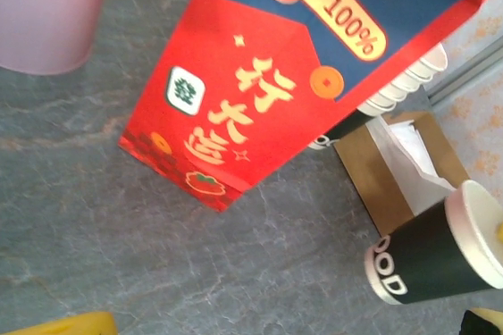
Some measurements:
Pulling the cup to centre it in the picture: is the leading edge its left or right side? left
Which side of centre, left or right, is the only one the cup is absent from? left
